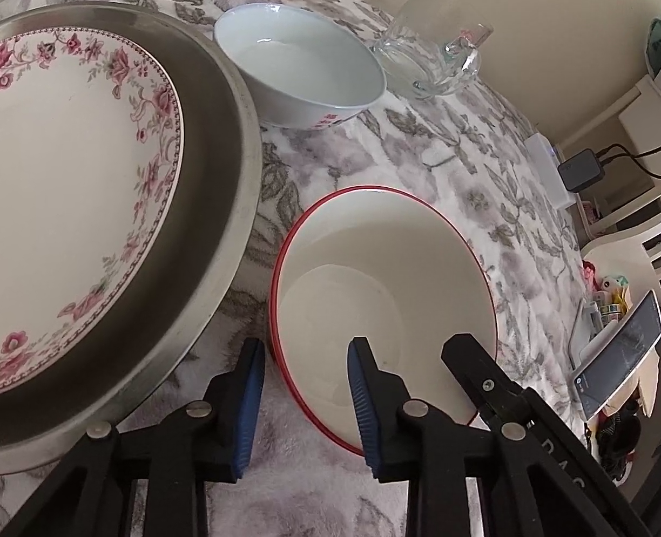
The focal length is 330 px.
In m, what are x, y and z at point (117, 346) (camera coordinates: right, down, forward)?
(-0.059, 0.022, 0.078)

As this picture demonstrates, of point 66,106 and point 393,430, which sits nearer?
point 393,430

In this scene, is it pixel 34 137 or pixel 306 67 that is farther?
pixel 306 67

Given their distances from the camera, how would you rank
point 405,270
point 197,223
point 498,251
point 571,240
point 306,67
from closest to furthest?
point 197,223 < point 405,270 < point 306,67 < point 498,251 < point 571,240

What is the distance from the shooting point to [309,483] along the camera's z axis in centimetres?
14.1

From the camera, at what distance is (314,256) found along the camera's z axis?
0.548ft

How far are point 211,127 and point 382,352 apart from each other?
14.3 centimetres

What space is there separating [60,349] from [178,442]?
44mm

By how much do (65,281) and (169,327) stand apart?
0.059m

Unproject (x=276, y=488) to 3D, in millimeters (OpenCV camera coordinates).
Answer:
(-24, 107, 133)

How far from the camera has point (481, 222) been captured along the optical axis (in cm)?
27.3

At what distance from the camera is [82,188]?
112 mm

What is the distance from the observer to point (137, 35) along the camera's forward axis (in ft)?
0.395

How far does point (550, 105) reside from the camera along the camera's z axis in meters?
0.472

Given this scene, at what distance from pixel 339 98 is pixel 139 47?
0.131 metres

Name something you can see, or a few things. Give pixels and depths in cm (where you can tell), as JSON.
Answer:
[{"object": "white printed bowl", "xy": [300, 64], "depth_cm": 20.2}, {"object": "floral plate", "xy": [19, 194]}, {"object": "steel tray", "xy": [219, 194], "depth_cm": 10.9}, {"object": "red-rimmed white bowl", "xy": [386, 291], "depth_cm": 18.9}]

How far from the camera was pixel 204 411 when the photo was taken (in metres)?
0.074

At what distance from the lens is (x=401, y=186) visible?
238 millimetres
